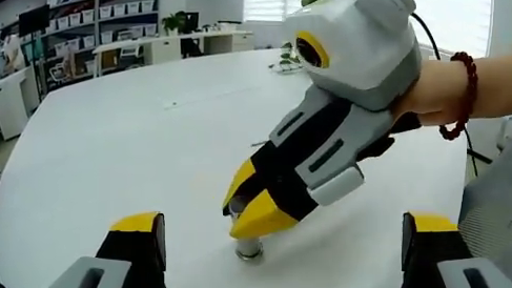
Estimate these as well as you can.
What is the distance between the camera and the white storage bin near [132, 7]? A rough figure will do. 355 centimeters
